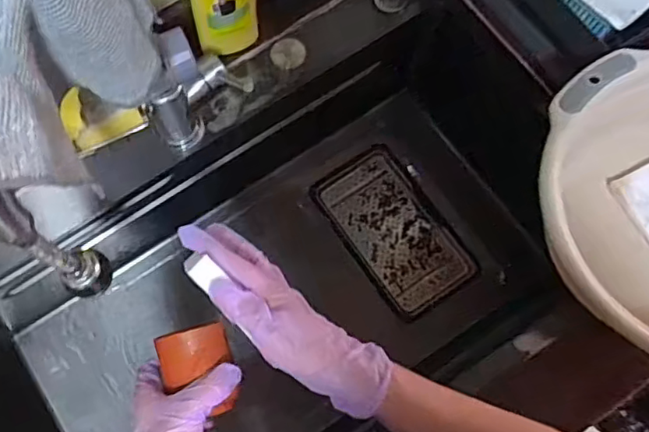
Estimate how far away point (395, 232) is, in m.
0.833
